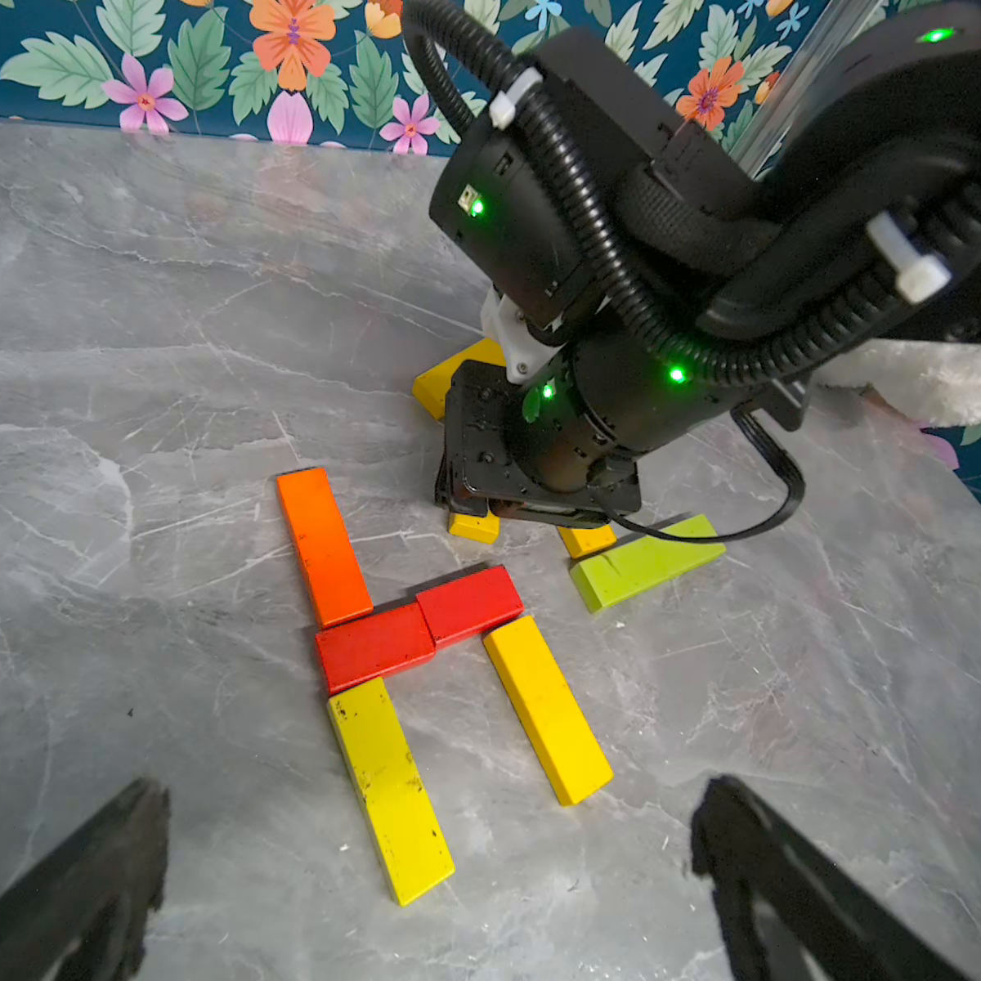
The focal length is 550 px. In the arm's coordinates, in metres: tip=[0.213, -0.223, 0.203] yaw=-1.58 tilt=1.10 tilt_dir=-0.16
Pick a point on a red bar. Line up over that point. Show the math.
Red bar: pixel (474, 604)
Spot straight below the gripper: (323, 862)
Gap right in the image ≈ 0.069 m
Gap up in the image ≈ 0.118 m
Image right, in the arm's axes = (cos(yaw), sin(yaw)) = (cos(-1.58), sin(-1.58)) = (-0.009, -1.000)
Image up, in the arm's axes = (-sin(yaw), cos(yaw)) = (1.000, -0.009)
Move = gap right * image right + gap up * image up = 0.069 * (-0.009, -1.000) + 0.118 * (1.000, -0.009) = (0.117, -0.070) m
Target = tip + move = (0.213, -0.223) + (0.117, -0.070) = (0.330, -0.293) m
Length of the move = sqrt(0.117^2 + (-0.070)^2) = 0.136 m
Lined up to begin with (within 0.02 m)? 0.136 >= 0.02, so no
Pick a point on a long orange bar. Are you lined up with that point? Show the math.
Long orange bar: pixel (327, 557)
Spot straight below the gripper: (323, 862)
Gap right in the image ≈ -0.016 m
Gap up in the image ≈ 0.134 m
Image right, in the arm's axes = (cos(yaw), sin(yaw)) = (cos(-1.58), sin(-1.58)) = (-0.009, -1.000)
Image up, in the arm's axes = (-sin(yaw), cos(yaw)) = (1.000, -0.009)
Move = gap right * image right + gap up * image up = -0.016 * (-0.009, -1.000) + 0.134 * (1.000, -0.009) = (0.134, 0.015) m
Target = tip + move = (0.213, -0.223) + (0.134, 0.015) = (0.347, -0.208) m
Length of the move = sqrt(0.134^2 + 0.015^2) = 0.135 m
Lined up (within 0.02 m)? 0.135 >= 0.02, so no
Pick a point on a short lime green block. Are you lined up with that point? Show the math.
Short lime green block: pixel (611, 577)
Spot straight below the gripper: (323, 862)
Gap right in the image ≈ 0.163 m
Gap up in the image ≈ 0.147 m
Image right, in the arm's axes = (cos(yaw), sin(yaw)) = (cos(-1.58), sin(-1.58)) = (-0.009, -1.000)
Image up, in the arm's axes = (-sin(yaw), cos(yaw)) = (1.000, -0.009)
Move = gap right * image right + gap up * image up = 0.163 * (-0.009, -1.000) + 0.147 * (1.000, -0.009) = (0.146, -0.164) m
Target = tip + move = (0.213, -0.223) + (0.146, -0.164) = (0.359, -0.387) m
Length of the move = sqrt(0.146^2 + (-0.164)^2) = 0.220 m
Lined up (within 0.02 m)? 0.220 >= 0.02, so no
